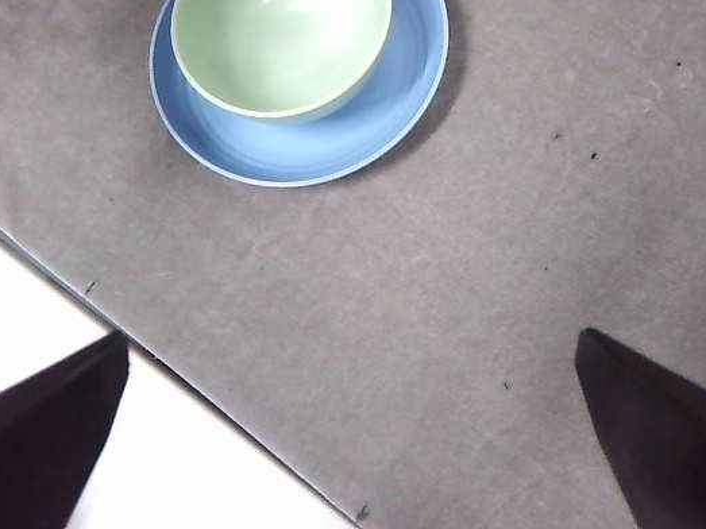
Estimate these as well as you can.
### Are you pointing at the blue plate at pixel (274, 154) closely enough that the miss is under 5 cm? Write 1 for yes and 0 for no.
0

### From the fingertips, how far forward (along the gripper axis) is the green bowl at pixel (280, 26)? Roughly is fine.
35 cm

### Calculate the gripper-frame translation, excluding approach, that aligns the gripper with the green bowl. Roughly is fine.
Left: 5 cm, up: 3 cm

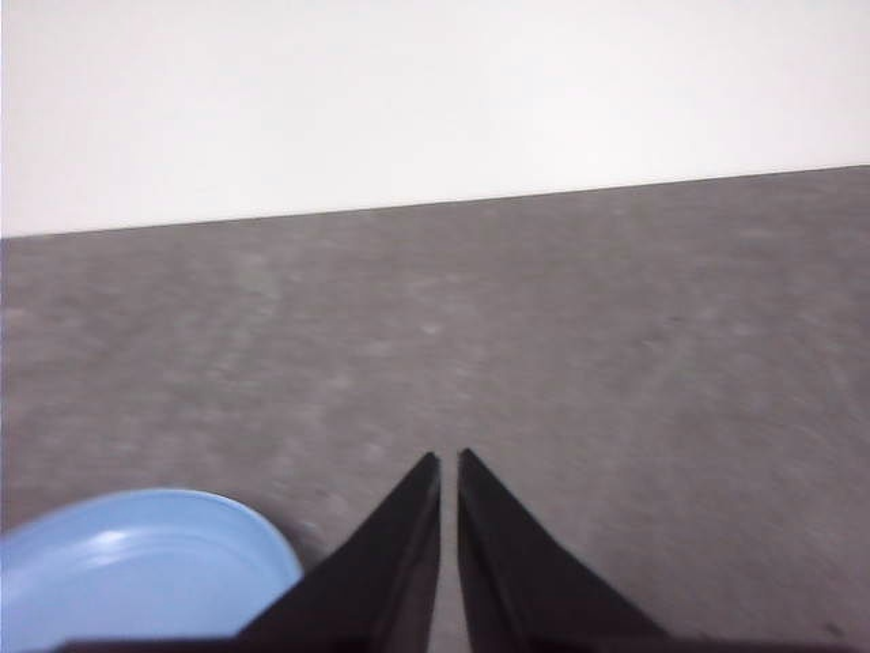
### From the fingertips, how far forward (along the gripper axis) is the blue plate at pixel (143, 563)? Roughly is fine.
16 cm

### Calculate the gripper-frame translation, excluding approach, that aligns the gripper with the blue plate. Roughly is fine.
Left: 16 cm, down: 17 cm

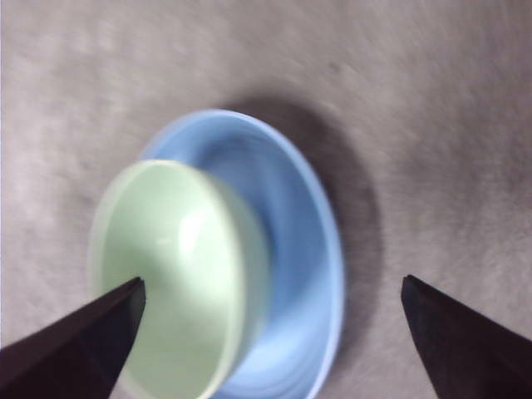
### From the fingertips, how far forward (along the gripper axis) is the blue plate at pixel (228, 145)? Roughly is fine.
15 cm

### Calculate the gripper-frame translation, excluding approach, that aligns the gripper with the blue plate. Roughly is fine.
Left: 3 cm, up: 1 cm

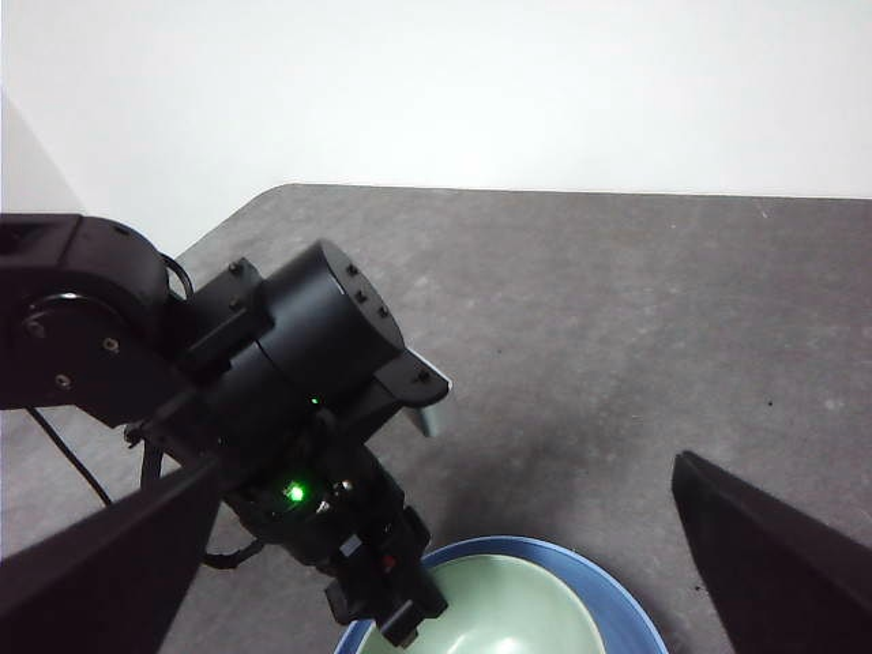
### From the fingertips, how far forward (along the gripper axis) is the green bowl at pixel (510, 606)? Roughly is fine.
18 cm

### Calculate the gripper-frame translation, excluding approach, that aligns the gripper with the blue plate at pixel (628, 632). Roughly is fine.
Right: 10 cm, down: 22 cm

